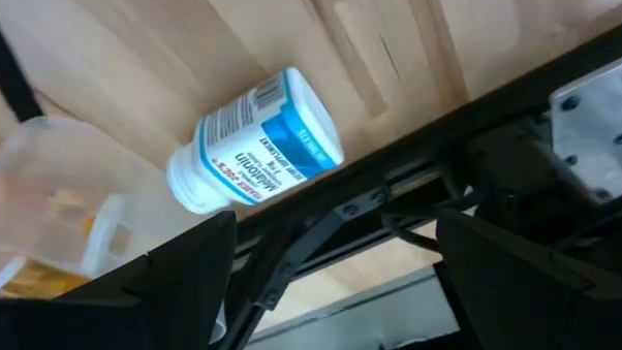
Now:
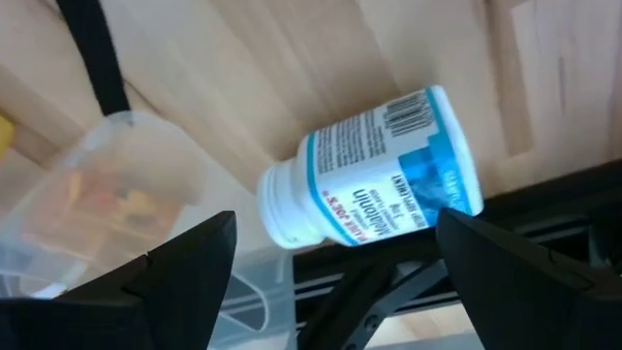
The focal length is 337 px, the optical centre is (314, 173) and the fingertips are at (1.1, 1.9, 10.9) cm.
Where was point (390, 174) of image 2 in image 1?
[258, 138]
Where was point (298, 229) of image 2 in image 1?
[204, 196]
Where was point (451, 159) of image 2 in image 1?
[298, 120]
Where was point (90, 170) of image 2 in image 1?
[14, 174]
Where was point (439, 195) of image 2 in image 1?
[303, 151]
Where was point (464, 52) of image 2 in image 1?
[309, 40]
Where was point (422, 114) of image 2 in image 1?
[278, 89]
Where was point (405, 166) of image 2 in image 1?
[268, 131]
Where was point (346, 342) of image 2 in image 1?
[266, 287]
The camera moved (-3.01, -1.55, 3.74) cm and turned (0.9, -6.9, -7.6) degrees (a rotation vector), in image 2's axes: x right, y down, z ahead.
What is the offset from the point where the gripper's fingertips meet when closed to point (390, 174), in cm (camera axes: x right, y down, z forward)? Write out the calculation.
In image 1: (258, 138)
Lens distortion: small
Without the rotation = (258, 138) rotated by (-0.9, 6.9, 7.6) degrees = (304, 139)
Disparity in x = 304 - 390 = -86 px
Pixels from centre = 304 - 314 = -10 px
Depth = (focal length * move right - pixels from centre * move ahead) / disparity = (337 * (-3.01) - (-10) * 3.74) / (-86) = (-1014.37 - (-37.4)) / (-86) = -976.97 / (-86) = 11.4 cm
Right of the camera = (x - centre x) * depth / focal length = (390 - 314) * 11.4 / 337 = 2.6 cm
Down from the camera = (y - centre y) * depth / focal length = (174 - 173) * 11.4 / 337 = 0.0 cm
Offset = (right, down, depth) - fingertips = (2.6, 0.0, 11.4) - (1.1, 1.9, 10.9) = (1.5, -1.9, 0.5) cm
Is that point where the fingertips would close? maybe
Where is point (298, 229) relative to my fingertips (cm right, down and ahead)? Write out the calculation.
In image 1: (204, 196)
Lens distortion: small
Without the rotation = (204, 196) rotated by (-0.9, 6.9, 7.6) degrees = (245, 189)
Disparity in x = 245 - 298 = -53 px
Pixels from centre = 245 - 314 = -69 px
Depth = (focal length * move right - pixels from centre * move ahead) / disparity = (337 * (-3.01) - (-69) * 3.74) / (-53) = (-1014.37 - (-258.06)) / (-53) = -756.31 / (-53) = 14.3 cm
Right of the camera = (x - centre x) * depth / focal length = (298 - 314) * 14.3 / 337 = -0.7 cm
Down from the camera = (y - centre y) * depth / focal length = (229 - 173) * 14.3 / 337 = 2.4 cm
Offset = (right, down, depth) - fingertips = (-0.7, 2.4, 14.3) - (1.1, 1.9, 10.9) = (-1.8, 0.5, 3.4) cm
Is that point where the fingertips would close? no
